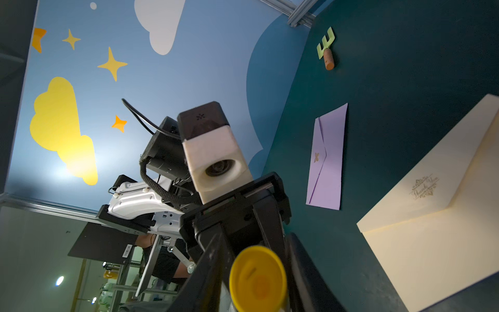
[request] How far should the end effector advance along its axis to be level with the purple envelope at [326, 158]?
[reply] Around 0.291 m forward.
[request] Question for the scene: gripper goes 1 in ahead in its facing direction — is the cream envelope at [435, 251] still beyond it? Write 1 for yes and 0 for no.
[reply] 1
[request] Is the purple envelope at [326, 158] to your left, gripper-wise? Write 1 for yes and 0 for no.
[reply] 0
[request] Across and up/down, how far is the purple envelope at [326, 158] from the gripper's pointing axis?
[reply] You'd move 0.172 m right and 0.119 m down.
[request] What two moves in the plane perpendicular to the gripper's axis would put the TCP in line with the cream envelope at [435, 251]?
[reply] The gripper should go 0.202 m right and 0.099 m down.
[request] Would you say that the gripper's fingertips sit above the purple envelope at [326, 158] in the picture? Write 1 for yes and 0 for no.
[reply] 0.
